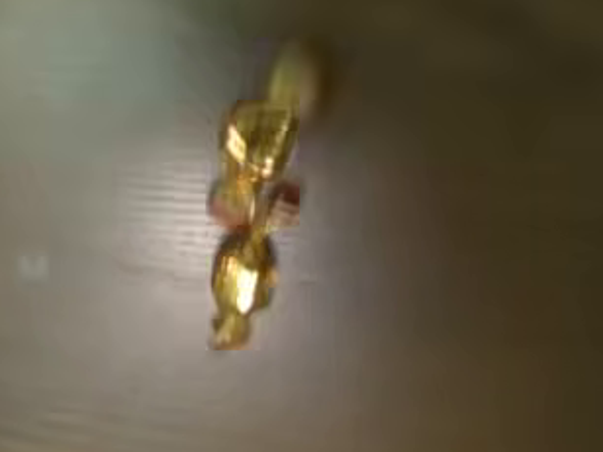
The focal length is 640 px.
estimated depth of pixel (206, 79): 21 centimetres.
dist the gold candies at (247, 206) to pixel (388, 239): 5 centimetres.
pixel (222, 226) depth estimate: 22 centimetres.
